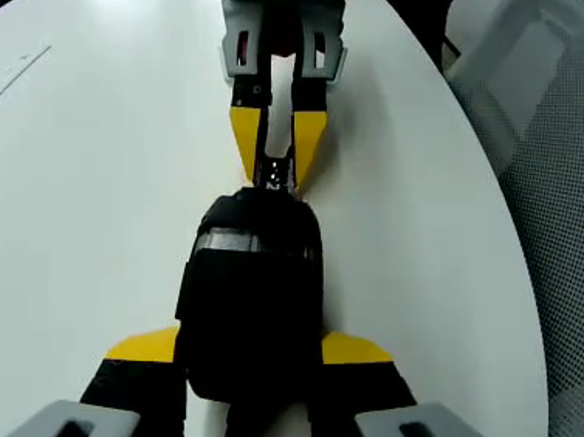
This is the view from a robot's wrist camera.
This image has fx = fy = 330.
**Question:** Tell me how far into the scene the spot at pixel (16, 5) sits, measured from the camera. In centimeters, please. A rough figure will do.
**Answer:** About 57 cm.

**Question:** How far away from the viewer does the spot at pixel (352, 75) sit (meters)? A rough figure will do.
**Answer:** Maybe 0.33 m.

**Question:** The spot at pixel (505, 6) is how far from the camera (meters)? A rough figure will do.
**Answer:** The camera is 0.27 m from the spot at pixel (505, 6).

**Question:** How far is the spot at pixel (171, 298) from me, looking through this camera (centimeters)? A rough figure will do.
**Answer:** I'd estimate 17 cm.

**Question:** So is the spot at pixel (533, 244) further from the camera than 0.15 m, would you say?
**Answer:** Yes

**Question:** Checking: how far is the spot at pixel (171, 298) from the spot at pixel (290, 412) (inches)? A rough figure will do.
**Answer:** 4 in

